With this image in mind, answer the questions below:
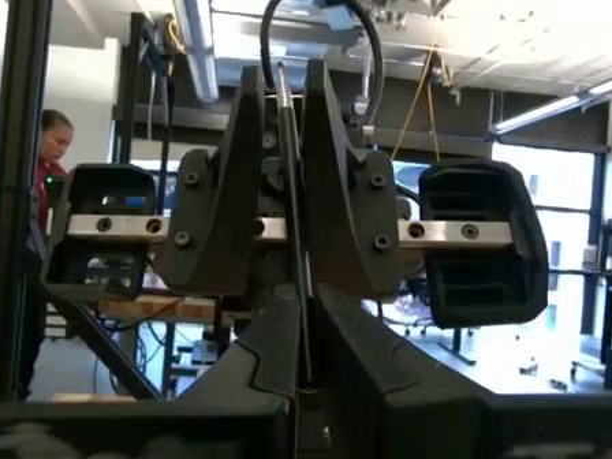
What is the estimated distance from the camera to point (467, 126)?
15.448 ft

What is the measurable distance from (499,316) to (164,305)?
4.774 feet

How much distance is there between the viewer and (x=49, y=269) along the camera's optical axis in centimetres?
16.2

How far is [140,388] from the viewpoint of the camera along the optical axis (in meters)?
0.490

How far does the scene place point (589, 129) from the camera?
4685mm

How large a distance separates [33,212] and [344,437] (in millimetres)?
509

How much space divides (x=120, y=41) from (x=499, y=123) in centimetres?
370.6

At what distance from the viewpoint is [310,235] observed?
0.409ft

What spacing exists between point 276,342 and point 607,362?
3742mm

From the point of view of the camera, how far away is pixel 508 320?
0.161m

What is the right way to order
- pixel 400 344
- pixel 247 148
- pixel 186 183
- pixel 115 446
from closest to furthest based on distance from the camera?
pixel 115 446 → pixel 400 344 → pixel 247 148 → pixel 186 183

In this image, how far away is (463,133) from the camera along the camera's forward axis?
4.705 m

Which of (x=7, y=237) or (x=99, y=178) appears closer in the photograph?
(x=99, y=178)

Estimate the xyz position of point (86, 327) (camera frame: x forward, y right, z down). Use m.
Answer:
(0.474, -0.243, 0.108)

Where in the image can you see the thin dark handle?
(302, 286)

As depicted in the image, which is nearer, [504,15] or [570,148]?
[504,15]

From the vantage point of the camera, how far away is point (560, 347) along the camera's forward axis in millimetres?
4213

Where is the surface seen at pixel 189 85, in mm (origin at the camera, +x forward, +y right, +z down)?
(4029, -1082, -1331)
